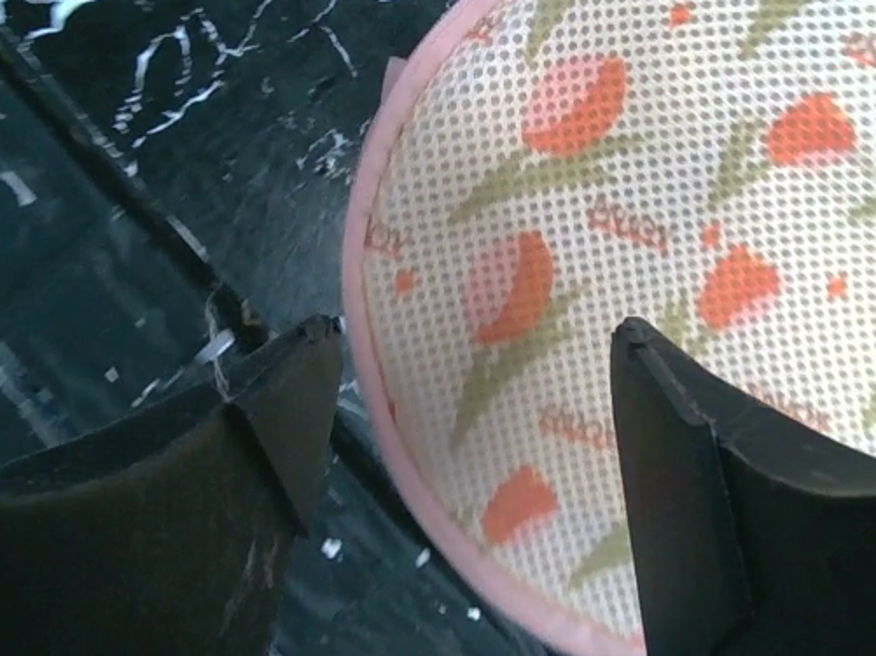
In this picture, the tulip-print pouch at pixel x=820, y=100 is left of the gripper or right? Answer: right
After going 10 cm forward, am I still short of the tulip-print pouch? (yes/no) Answer: no
